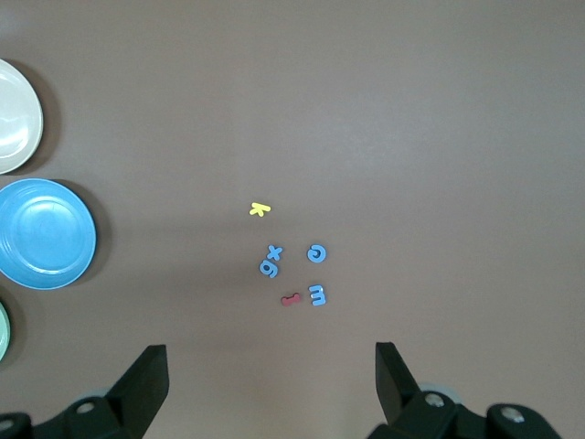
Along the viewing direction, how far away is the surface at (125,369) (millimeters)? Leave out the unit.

675

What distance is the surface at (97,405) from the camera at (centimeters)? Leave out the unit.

10.5

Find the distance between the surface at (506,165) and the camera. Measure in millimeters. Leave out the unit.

607

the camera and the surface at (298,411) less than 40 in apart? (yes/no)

yes

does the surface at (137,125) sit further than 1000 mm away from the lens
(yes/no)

no

